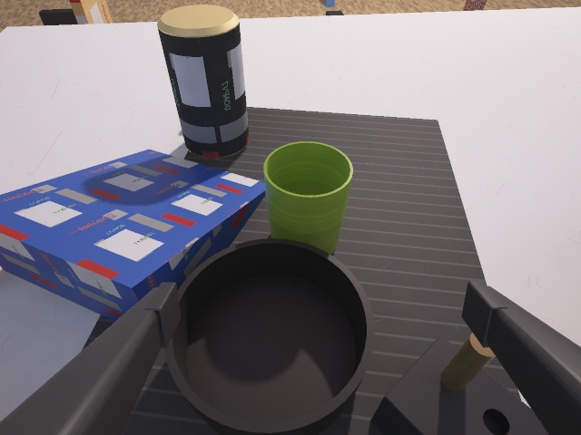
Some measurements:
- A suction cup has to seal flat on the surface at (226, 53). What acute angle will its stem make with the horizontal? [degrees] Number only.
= 0
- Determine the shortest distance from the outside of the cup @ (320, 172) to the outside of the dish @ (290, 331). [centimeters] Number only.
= 1
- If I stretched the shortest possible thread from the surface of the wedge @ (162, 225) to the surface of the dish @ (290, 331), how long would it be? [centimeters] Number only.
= 1
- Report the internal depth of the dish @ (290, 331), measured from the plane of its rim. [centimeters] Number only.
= 3
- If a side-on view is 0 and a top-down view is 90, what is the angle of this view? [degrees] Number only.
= 46
